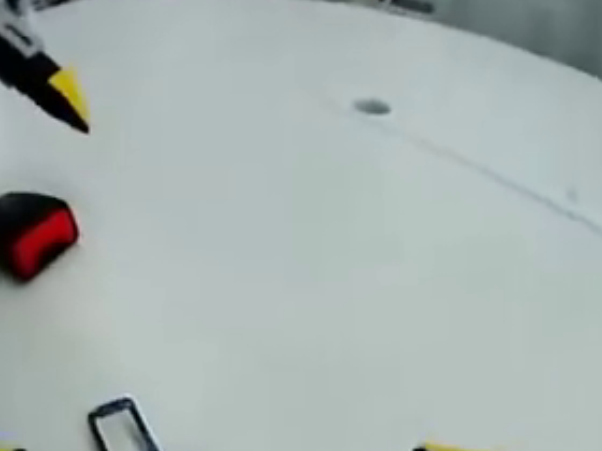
Operator: Do you think the surface at <508, 205> or the surface at <385, 389> is closer to the camera? Reply in plain English.
Robot: The surface at <385, 389> is nearer.
Operator: Estimate how far from the lens the surface at <366, 443> is. Reply in plain English.
Robot: That's 16.6cm.
Operator: distance from camera to the surface at <471, 428>? Reply in plain English.
Robot: That's 17.2cm.
Operator: Need to know the nearer one: the surface at <523, 348> or the surface at <385, 63>. Reply in plain English.
Robot: That would be the surface at <523, 348>.
Operator: How far is it from the surface at <523, 348> over to the surface at <385, 63>? Reply in plain English.
Robot: Roughly 48.4cm in a straight line.
Operator: How much distance separates the camera from the surface at <61, 323>? Reply in plain English.
Robot: Roughly 20.4cm from the viewpoint.
